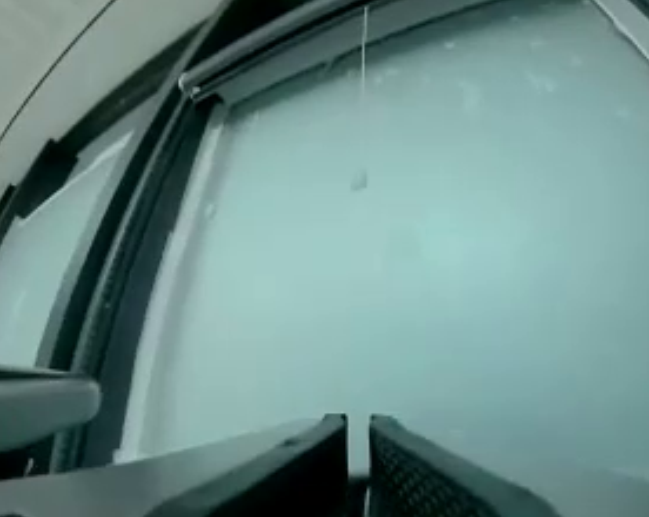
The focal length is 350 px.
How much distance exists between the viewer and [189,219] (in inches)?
24.10

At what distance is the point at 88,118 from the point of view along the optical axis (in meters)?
1.685

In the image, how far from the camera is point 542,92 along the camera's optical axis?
0.356 meters

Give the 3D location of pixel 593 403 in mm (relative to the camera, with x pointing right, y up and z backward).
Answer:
(197, -110, -212)

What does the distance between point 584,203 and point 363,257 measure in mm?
230

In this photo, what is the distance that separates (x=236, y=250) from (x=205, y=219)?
4.93 inches

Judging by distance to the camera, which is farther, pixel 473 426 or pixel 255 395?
pixel 255 395

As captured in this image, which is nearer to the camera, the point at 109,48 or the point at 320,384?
the point at 320,384

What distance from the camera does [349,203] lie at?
434mm

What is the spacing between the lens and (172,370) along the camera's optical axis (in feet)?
1.532

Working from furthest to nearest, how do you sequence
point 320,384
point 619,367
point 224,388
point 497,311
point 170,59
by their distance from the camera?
point 170,59 > point 224,388 > point 320,384 > point 497,311 > point 619,367

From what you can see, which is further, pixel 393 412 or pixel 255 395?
pixel 255 395

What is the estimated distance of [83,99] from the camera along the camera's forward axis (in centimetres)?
163.1

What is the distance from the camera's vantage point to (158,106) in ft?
2.254

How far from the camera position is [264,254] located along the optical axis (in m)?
0.472

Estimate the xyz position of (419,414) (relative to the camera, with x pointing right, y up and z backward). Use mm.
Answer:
(78, -132, -280)

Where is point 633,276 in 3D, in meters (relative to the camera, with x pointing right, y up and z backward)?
(0.251, -0.017, -0.230)

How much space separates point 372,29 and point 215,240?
0.463 m

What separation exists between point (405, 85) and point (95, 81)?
1783 millimetres

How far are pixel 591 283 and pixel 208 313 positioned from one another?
1.468 feet

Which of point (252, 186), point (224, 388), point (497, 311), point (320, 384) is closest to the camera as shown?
point (497, 311)

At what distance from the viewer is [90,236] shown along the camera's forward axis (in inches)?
21.31

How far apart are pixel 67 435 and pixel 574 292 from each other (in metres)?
0.619
